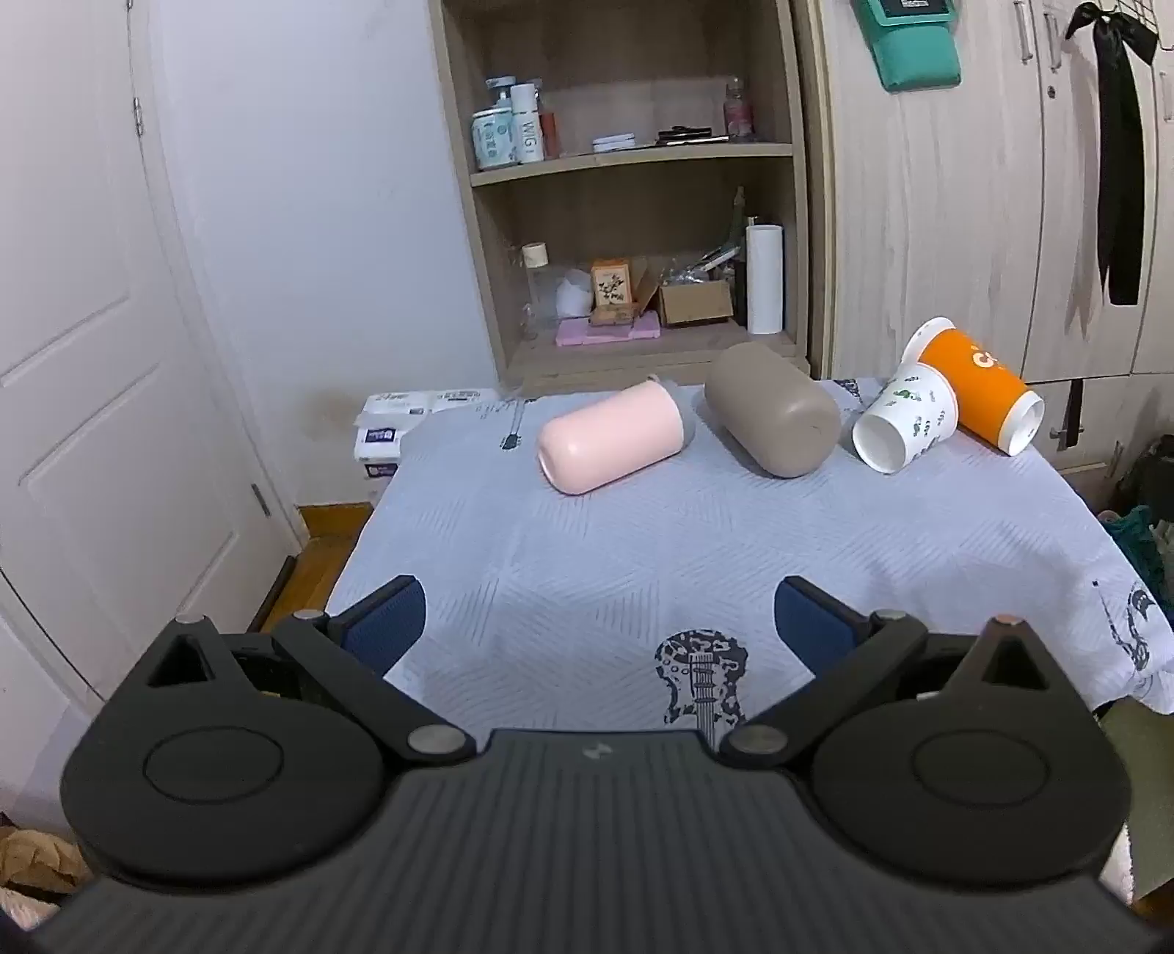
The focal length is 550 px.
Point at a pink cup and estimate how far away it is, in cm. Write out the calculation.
Location: (642, 425)
Edges: (541, 467), (687, 406)
Apparent size = sqrt((687 - 541)**2 + (467 - 406)**2) = 158 px
Real size ~ 12.0 cm
Distance from the camera = focal length * real size / apparent size = 550 * 12.0 / 158 = 41.8 cm
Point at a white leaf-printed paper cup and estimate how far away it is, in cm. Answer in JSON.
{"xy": [915, 412], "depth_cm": 36.8}
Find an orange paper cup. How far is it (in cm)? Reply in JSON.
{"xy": [1000, 409], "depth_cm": 37.0}
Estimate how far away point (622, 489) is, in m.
0.42
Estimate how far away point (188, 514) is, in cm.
104.9
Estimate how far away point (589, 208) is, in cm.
96.5
